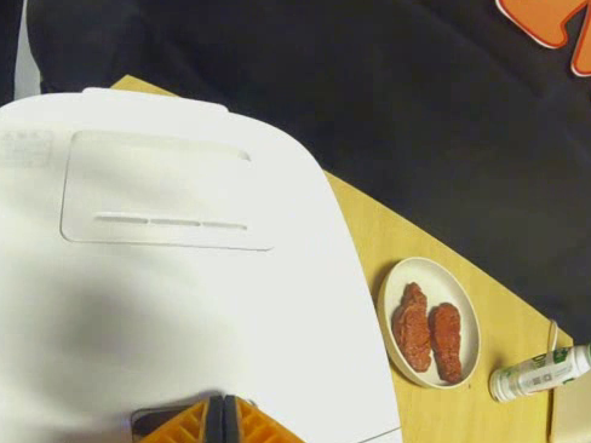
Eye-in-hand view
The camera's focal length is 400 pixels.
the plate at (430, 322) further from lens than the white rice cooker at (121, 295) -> yes
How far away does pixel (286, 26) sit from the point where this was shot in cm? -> Pixel (286, 26) sits about 50.7 centimetres away.
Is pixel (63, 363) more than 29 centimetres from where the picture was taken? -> no
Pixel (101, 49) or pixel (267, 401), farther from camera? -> Pixel (101, 49) is farther.
